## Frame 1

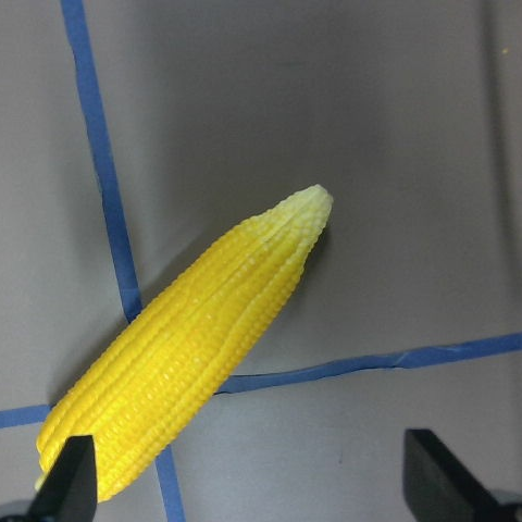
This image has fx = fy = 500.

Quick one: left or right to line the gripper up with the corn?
Left.
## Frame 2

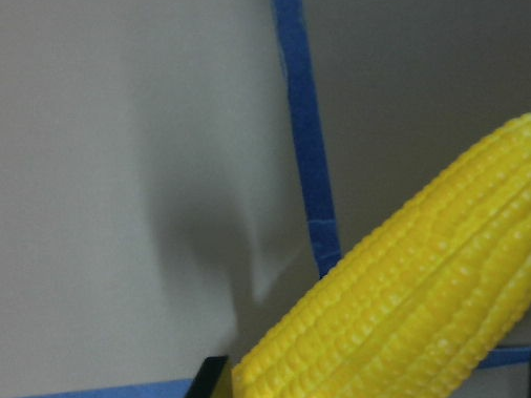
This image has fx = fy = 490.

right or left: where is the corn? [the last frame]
Right.
